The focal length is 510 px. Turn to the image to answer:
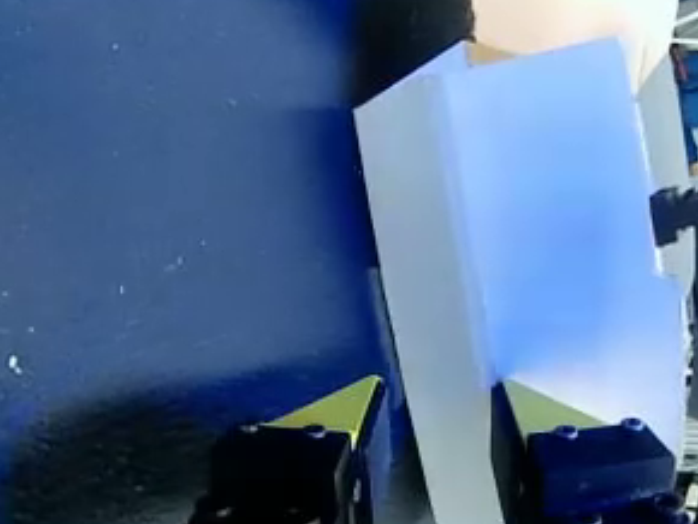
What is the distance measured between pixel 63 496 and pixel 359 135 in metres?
0.12

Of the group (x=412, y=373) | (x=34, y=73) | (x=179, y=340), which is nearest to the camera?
(x=34, y=73)

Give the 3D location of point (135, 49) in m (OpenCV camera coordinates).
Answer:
(-0.048, -0.044, 0.097)

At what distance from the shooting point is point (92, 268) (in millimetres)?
93

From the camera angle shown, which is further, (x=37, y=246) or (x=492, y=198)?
(x=492, y=198)

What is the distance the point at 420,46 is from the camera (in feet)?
0.54

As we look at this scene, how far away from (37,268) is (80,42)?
0.151 feet

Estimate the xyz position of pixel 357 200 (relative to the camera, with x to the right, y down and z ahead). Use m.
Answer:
(0.002, -0.017, 0.144)

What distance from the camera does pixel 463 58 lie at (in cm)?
11.3

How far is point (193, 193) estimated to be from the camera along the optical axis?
0.11 m

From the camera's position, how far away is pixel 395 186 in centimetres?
12.7

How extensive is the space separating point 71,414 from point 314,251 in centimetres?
7.4

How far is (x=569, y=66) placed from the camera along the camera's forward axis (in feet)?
0.35

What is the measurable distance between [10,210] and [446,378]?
0.11 metres

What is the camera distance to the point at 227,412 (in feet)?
0.37

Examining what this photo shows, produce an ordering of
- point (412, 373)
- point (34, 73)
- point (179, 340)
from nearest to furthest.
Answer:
point (34, 73) < point (179, 340) < point (412, 373)

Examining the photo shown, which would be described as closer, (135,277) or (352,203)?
(135,277)

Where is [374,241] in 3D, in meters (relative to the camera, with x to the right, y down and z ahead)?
(0.007, -0.006, 0.148)

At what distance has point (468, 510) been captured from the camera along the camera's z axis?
137mm

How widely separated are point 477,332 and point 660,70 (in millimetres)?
552

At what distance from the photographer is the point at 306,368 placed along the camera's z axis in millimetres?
131

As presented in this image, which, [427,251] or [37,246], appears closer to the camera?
[37,246]

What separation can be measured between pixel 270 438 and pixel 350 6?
123 mm
